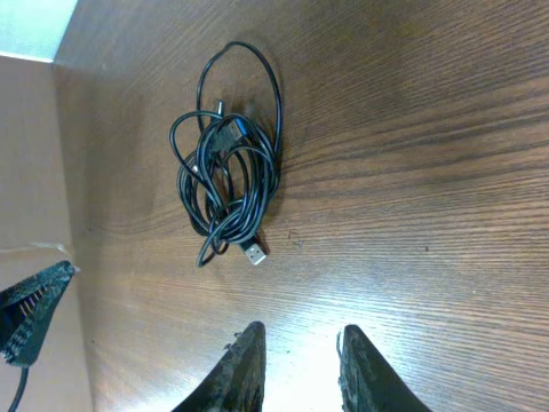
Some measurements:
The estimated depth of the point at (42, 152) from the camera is 849 mm.
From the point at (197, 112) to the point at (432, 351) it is 272 mm.
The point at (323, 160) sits 239 mm from the camera.
